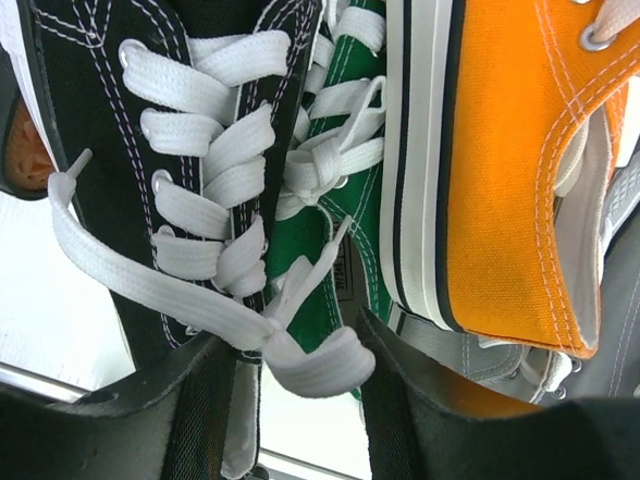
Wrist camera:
If the arm must approach the green shoe at (373, 251) from the side without crossing over the orange shoe at (499, 175) in the image, should it come from the right or left?

left

Picture this frame reflected across its vertical center line. On which side of the orange shoe at (499, 175), left or right, does the green shoe at (373, 251) land?

right

